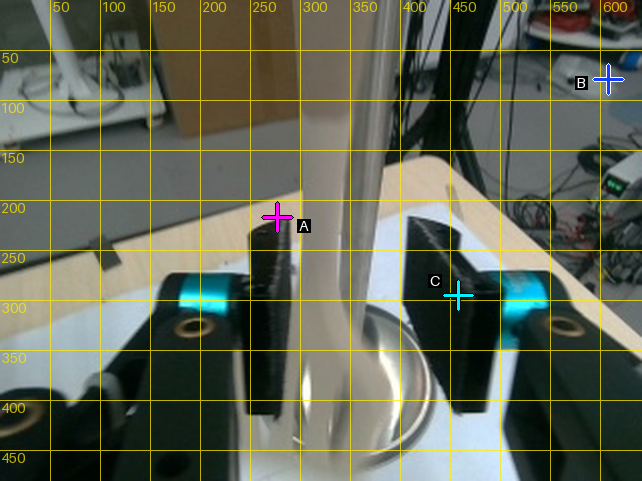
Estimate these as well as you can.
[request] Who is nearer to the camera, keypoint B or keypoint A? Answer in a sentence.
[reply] Keypoint A is closer.
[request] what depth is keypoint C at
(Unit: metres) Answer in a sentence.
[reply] It's about 0.08 m away.
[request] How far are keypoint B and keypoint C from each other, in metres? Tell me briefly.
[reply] Somewhere around 2.63 m.
